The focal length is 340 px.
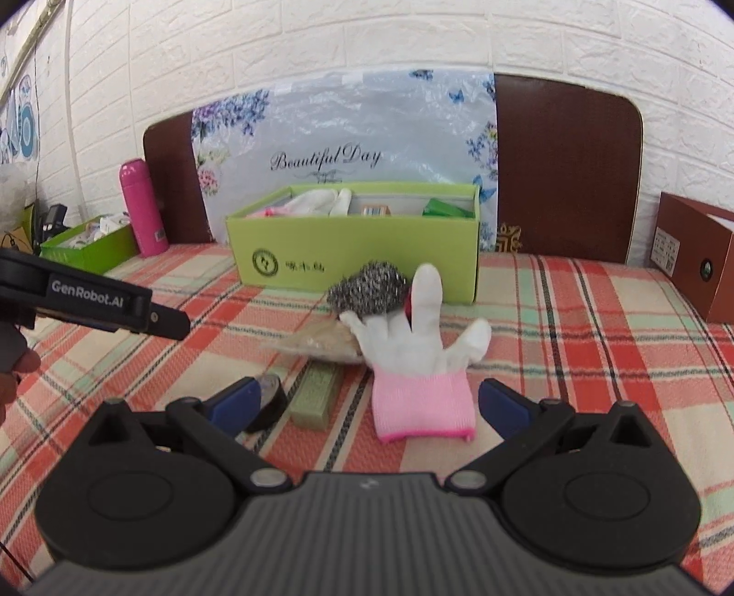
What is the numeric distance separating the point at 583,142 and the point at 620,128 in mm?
63

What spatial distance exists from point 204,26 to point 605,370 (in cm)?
73.5

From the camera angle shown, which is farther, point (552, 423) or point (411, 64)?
point (411, 64)

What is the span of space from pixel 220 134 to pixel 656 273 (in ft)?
2.244

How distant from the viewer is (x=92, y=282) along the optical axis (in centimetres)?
10.5

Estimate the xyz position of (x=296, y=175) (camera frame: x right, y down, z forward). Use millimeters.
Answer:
(-105, -179, 475)

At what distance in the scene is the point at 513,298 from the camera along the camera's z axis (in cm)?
33.1

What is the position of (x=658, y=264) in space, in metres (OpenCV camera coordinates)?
(0.413, -0.046, 0.352)

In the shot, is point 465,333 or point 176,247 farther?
point 176,247

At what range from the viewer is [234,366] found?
275mm

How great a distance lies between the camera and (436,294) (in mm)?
275

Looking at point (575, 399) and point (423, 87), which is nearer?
point (575, 399)

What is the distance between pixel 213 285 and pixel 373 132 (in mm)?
289

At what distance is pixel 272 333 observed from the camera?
0.314 meters

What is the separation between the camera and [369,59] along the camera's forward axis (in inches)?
15.20

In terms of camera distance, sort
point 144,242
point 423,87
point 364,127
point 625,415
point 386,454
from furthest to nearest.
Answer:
point 144,242, point 364,127, point 423,87, point 386,454, point 625,415

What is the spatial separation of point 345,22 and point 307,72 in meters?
0.096

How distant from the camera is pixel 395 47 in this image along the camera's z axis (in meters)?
0.369

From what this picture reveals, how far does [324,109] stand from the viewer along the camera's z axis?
0.415m

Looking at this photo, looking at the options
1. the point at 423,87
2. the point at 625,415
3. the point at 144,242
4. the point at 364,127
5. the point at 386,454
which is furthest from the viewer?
the point at 144,242

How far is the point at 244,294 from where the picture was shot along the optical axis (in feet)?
1.251

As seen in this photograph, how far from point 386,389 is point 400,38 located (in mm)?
433

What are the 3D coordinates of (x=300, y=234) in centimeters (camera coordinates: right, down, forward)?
(-6.8, -6.3, 33.9)
